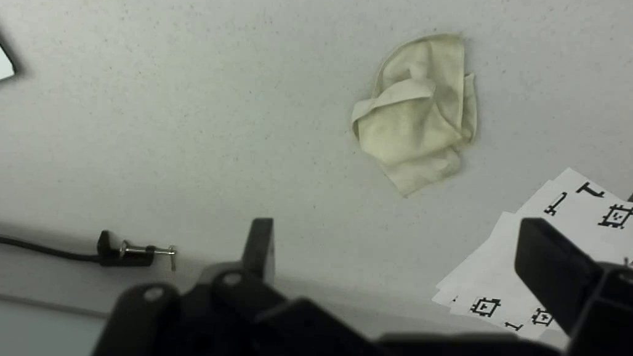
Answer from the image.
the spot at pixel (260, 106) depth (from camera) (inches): 22.9
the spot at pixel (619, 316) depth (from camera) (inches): 3.7
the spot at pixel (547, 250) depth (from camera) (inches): 5.6
